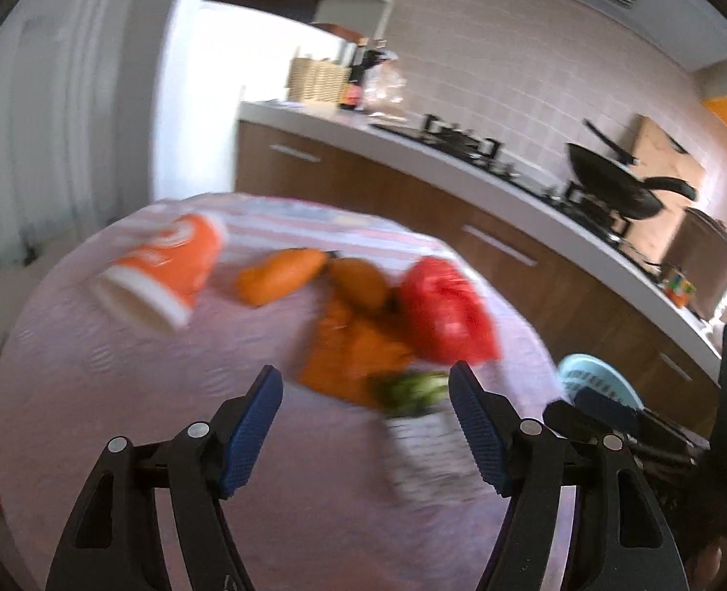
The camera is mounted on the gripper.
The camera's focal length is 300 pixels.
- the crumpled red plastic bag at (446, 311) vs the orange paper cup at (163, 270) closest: the orange paper cup
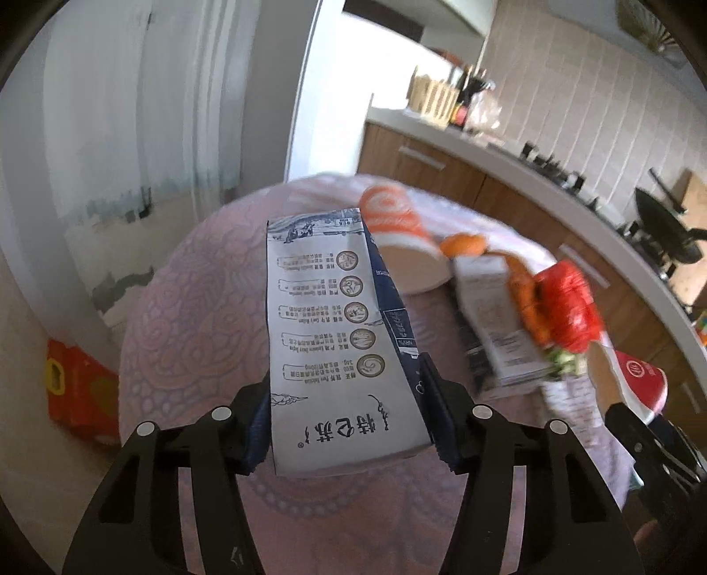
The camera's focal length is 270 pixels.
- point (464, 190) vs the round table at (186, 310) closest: the round table at (186, 310)
